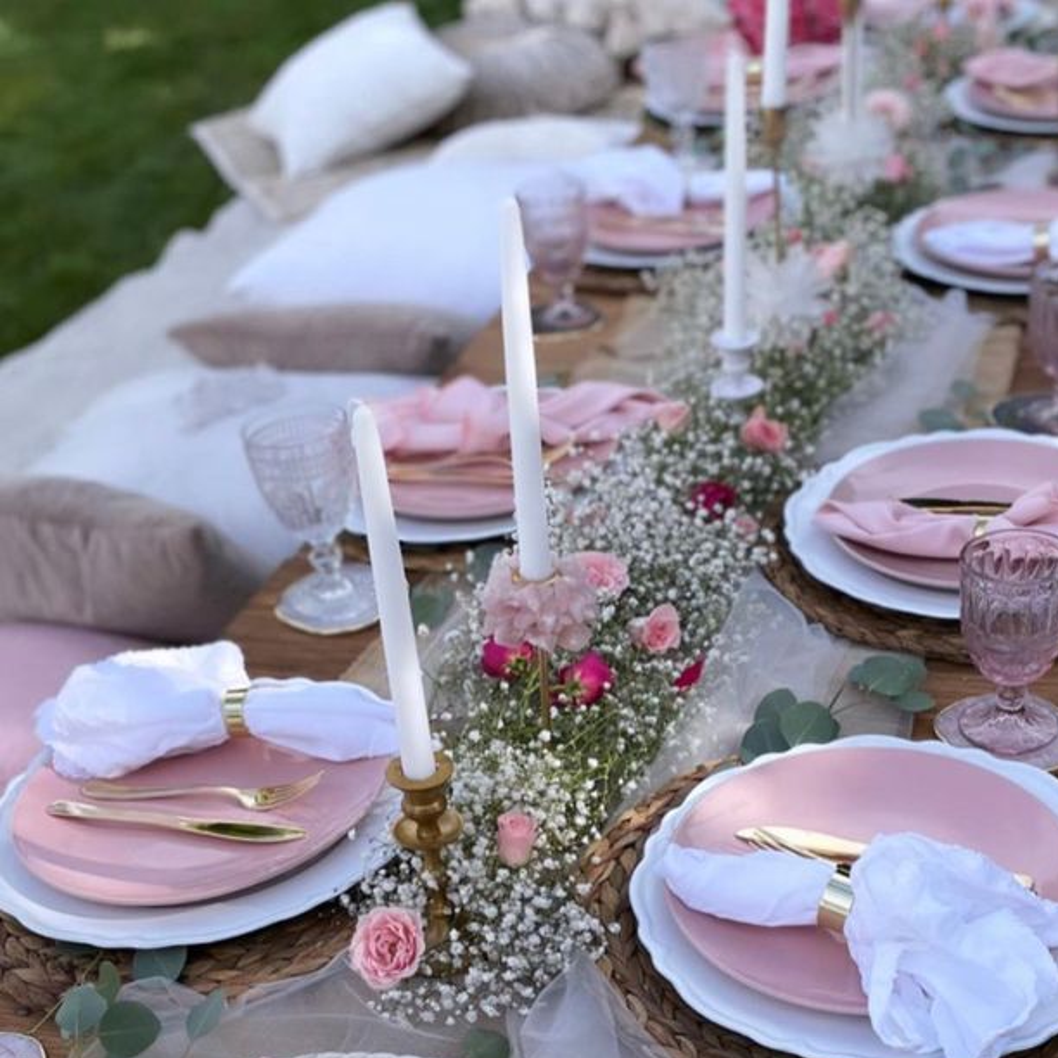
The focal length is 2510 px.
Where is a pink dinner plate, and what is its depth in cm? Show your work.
Location: (861, 816)
Opposite edges: (671, 910), (1034, 799)
Apparent size = √((1034 − 671)² + (910 − 799)²) = 380 px
Real size ≈ 26.2 cm
Depth = focal length × real size ÷ apparent size = 2510 × 26.2 ÷ 380 = 173.1 cm
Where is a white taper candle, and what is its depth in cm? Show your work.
Location: (522, 403)
Opposite edges: (509, 199), (536, 579)
Apparent size = √((536 − 509)² + (579 − 199)²) = 381 px
Real size ≈ 24.6 cm
Depth = focal length × real size ÷ apparent size = 2510 × 24.6 ÷ 381 = 162.1 cm
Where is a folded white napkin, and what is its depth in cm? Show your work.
Location: (908, 934)
Opposite edges: (666, 854), (1057, 986)
Apparent size = √((1057 − 666)² + (986 − 854)²) = 413 px
Real size ≈ 25.8 cm
Depth = focal length × real size ÷ apparent size = 2510 × 25.8 ÷ 413 = 156.8 cm
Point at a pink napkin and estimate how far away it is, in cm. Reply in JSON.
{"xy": [1041, 507], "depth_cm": 205.0}
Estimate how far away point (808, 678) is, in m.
1.972
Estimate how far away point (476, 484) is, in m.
2.269
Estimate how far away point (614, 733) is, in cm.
186.2
